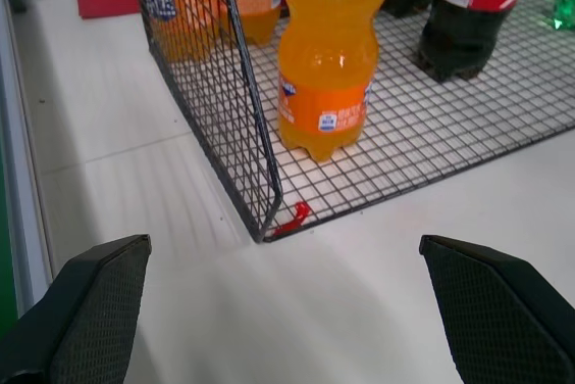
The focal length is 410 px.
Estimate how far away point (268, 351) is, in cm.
20.8
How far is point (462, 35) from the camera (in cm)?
31.6
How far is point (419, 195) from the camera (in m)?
0.27
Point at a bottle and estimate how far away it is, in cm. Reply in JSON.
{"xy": [328, 43], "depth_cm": 22.6}
